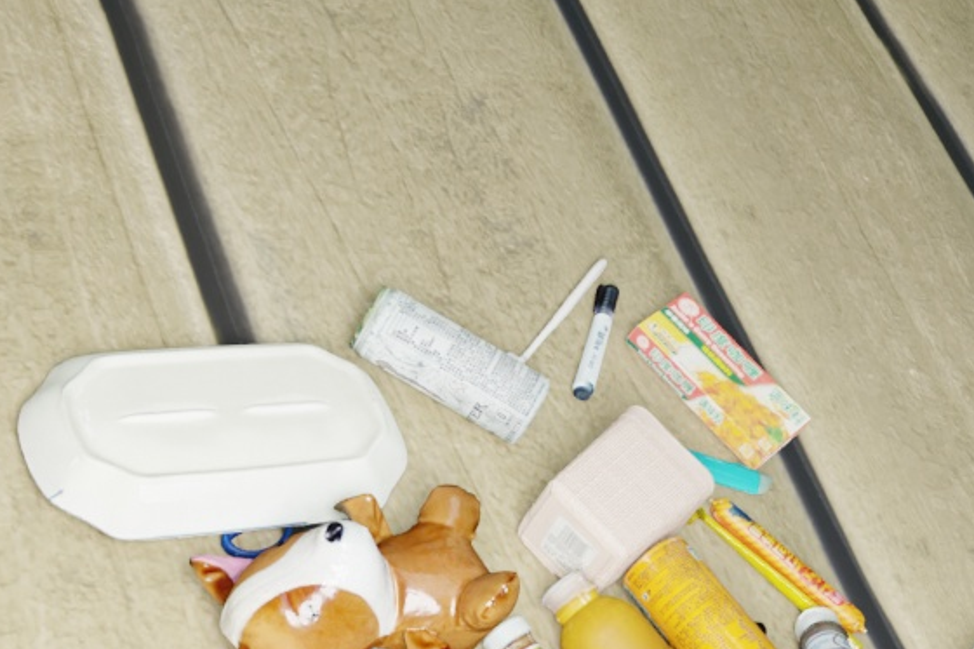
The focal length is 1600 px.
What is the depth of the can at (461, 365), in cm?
120.7
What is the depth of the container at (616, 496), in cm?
118.3
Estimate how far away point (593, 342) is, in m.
1.311
